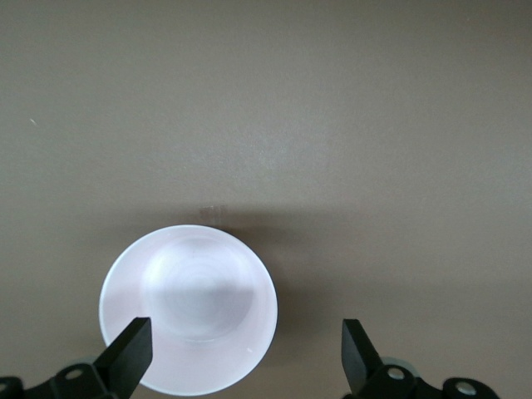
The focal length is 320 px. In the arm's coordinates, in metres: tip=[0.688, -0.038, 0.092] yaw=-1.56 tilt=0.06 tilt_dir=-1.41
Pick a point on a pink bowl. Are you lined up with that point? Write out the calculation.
Pink bowl: at (189, 308)
Spot straight below the gripper: (249, 273)
Gap right in the picture ≈ -0.049 m
Gap up in the picture ≈ -0.029 m
Picture right, in the arm's axes = (cos(yaw), sin(yaw)) = (cos(-1.56), sin(-1.56)) = (0.011, -1.000)
Picture up, in the arm's axes = (-sin(yaw), cos(yaw)) = (1.000, 0.011)
Move = gap right × picture right + gap up × picture up = -0.049 × (0.011, -1.000) + (-0.029) × (1.000, 0.011) = (-0.030, 0.049) m
Target = tip + move = (0.688, -0.038) + (-0.030, 0.049) = (0.658, 0.011) m
Length of the move = √((-0.030)² + 0.049²) = 0.057 m
Lined up (within 0.02 m)? 0.057 ≥ 0.02, so no
